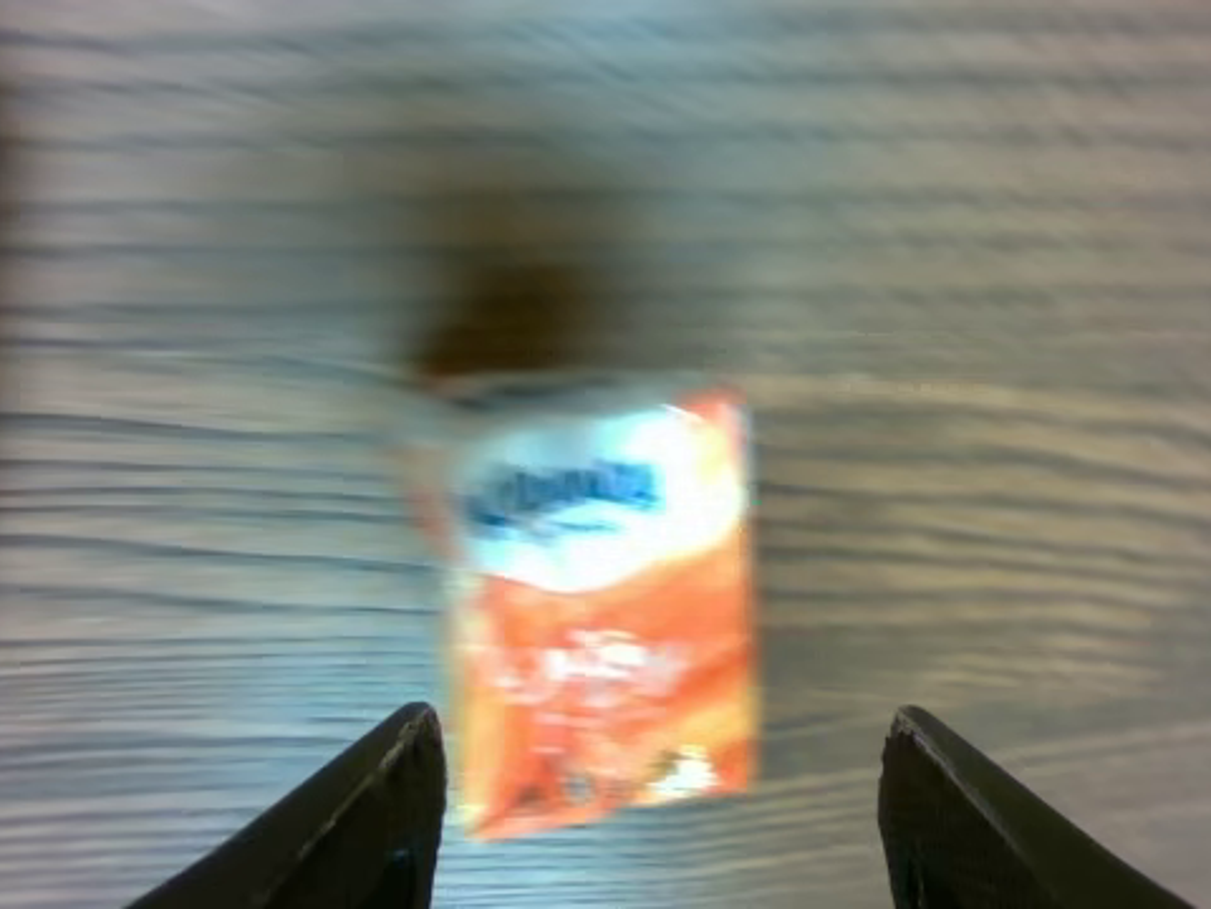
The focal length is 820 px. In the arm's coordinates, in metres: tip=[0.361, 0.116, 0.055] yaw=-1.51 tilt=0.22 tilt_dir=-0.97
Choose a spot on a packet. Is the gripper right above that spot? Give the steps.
Packet: pixel (579, 470)
Going straight down, the gripper lands at: (618, 609)
Gap right in the picture ≈ -0.006 m
Gap up in the picture ≈ 0.020 m
Picture right, in the arm's axes = (cos(yaw), sin(yaw)) = (cos(-1.51), sin(-1.51)) = (0.061, -0.998)
Picture up, in the arm's axes = (-sin(yaw), cos(yaw)) = (0.998, 0.061)
Move = gap right × picture right + gap up × picture up = -0.006 × (0.061, -0.998) + 0.020 × (0.998, 0.061) = (0.020, 0.007) m
Target = tip + move = (0.361, 0.116) + (0.020, 0.007) = (0.381, 0.123) m
Length of the move = √(0.020² + 0.007²) = 0.021 m
Lined up (within 0.02 m)? 0.021 ≥ 0.02, so no
